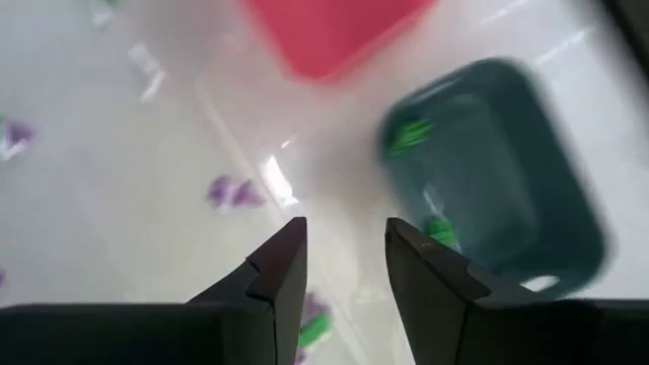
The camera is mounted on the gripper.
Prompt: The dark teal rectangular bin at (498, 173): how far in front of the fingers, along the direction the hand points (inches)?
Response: 5.6 in

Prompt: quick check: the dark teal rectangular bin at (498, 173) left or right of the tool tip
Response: right

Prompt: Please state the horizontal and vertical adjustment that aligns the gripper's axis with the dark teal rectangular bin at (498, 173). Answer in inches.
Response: right: 4.8 in and down: 1.1 in

